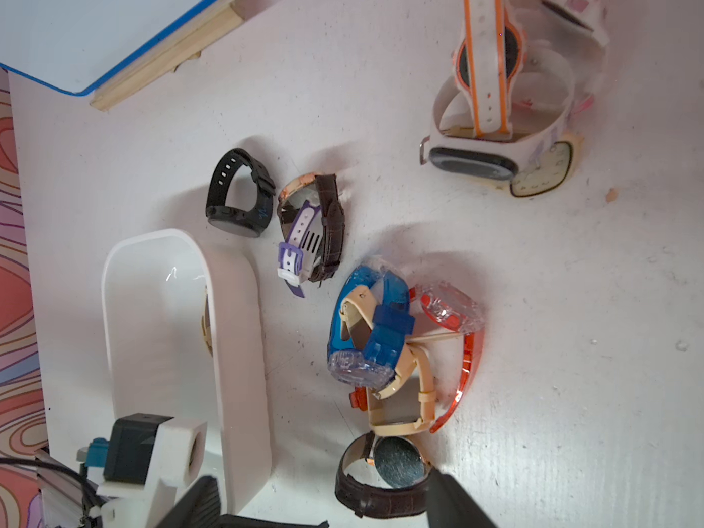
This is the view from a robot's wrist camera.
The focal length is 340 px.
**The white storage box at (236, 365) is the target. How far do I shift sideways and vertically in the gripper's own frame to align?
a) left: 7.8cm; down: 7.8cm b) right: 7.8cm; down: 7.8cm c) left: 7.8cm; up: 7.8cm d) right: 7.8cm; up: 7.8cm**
a) left: 7.8cm; down: 7.8cm

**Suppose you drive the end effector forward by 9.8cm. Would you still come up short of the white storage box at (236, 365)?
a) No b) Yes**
b) Yes

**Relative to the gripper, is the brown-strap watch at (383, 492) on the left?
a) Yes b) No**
b) No

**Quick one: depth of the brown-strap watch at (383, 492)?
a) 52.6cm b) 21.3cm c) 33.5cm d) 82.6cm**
b) 21.3cm

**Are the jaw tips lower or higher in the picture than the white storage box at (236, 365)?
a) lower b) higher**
a) lower

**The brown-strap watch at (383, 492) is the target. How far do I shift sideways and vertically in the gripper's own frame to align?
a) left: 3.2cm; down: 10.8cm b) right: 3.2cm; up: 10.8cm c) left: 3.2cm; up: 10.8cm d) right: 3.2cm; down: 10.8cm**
d) right: 3.2cm; down: 10.8cm

